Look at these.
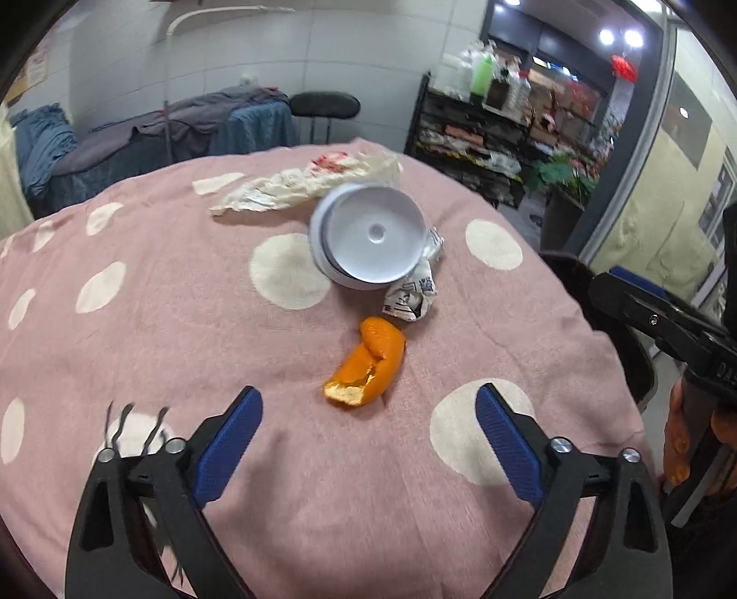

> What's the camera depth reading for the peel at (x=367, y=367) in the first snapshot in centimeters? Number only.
17.1
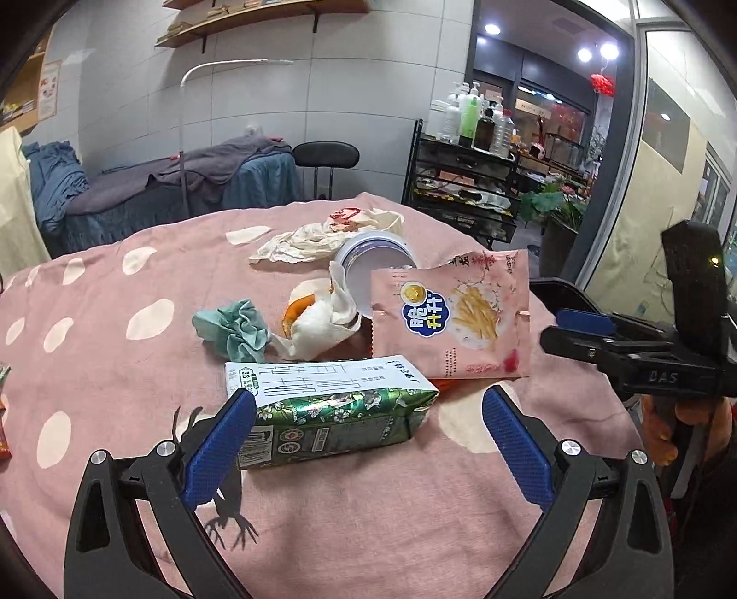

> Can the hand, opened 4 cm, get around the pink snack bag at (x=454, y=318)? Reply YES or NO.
NO
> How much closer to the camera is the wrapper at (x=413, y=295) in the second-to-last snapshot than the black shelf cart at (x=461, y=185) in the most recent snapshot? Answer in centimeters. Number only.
49.2
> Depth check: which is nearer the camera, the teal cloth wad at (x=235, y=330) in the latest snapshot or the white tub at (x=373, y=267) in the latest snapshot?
teal cloth wad
